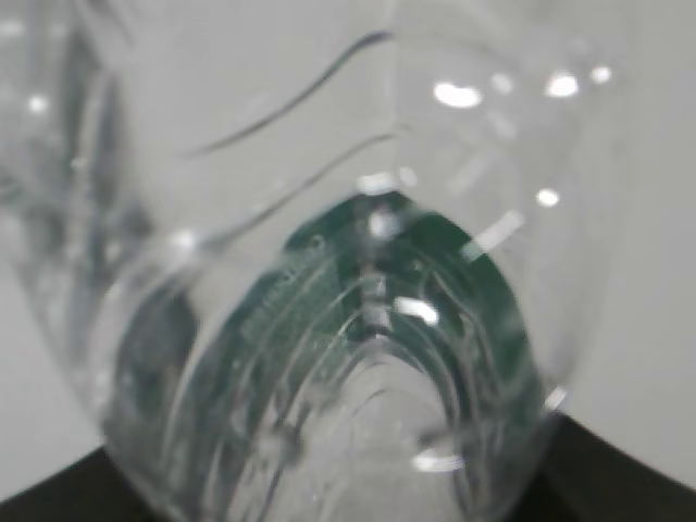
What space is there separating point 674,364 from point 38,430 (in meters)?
0.433

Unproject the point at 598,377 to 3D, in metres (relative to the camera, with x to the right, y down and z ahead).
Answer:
(0.143, 0.079, 0.310)

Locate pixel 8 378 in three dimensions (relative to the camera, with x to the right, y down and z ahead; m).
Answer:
(-0.232, 0.093, 0.365)

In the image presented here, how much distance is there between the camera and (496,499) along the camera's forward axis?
8.8 centimetres

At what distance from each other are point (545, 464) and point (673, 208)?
27.0cm

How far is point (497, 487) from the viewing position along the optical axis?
0.087 meters

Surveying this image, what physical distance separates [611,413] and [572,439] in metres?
0.266

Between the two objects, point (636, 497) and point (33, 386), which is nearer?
point (636, 497)

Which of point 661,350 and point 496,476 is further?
point 661,350

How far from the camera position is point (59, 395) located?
416mm

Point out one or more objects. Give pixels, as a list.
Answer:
- bottle [348,327]

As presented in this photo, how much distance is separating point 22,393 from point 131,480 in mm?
382

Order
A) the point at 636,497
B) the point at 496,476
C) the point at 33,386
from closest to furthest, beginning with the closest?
the point at 636,497 < the point at 496,476 < the point at 33,386

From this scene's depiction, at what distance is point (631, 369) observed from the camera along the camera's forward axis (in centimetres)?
30.0

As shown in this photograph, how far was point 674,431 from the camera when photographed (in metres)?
0.287

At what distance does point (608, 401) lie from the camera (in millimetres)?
306

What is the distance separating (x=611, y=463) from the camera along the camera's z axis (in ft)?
0.229

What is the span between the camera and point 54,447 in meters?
0.428
